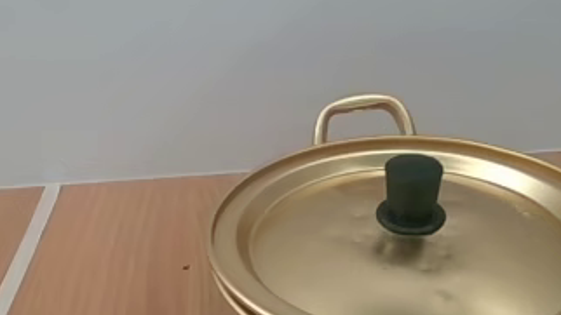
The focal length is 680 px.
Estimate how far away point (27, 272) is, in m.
0.408
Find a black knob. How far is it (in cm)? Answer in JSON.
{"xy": [412, 213], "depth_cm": 27.1}
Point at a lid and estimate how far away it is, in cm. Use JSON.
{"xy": [389, 247], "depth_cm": 26.6}
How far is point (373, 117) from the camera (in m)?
0.477
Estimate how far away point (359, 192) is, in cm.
31.5
